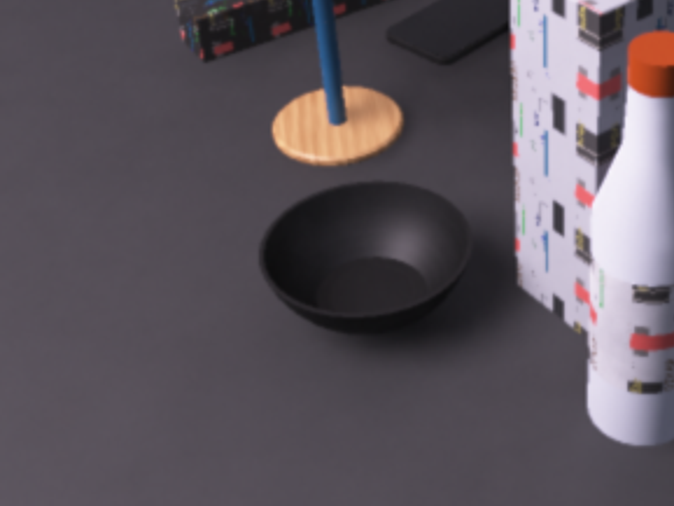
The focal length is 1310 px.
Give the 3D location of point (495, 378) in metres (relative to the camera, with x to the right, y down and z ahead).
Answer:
(0.092, 0.073, 0.754)

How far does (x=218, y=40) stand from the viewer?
1.05 m

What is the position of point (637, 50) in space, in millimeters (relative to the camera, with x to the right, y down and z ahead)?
(136, -91, 580)

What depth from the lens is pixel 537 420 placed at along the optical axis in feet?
2.38

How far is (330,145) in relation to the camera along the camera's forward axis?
94.1 centimetres

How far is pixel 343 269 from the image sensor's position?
838mm

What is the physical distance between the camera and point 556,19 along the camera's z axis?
66.1cm

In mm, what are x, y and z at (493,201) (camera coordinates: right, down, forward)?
(107, -35, 883)

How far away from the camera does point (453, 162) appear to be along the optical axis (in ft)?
3.03

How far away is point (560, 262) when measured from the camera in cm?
75.8

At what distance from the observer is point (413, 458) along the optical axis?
0.71 meters

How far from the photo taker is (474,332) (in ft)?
2.58
